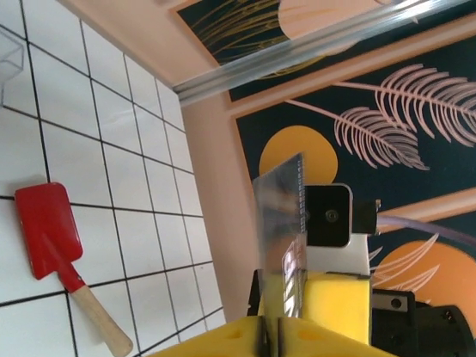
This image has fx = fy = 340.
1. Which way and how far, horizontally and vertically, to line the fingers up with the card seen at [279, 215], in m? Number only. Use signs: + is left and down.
-0.002, -0.032
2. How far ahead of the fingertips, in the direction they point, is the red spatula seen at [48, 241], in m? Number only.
0.226
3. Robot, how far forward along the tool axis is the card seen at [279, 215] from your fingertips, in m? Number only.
0.008
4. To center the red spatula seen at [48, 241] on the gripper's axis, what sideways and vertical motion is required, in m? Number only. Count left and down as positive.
0.227, 0.113
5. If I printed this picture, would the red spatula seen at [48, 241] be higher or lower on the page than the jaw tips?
higher
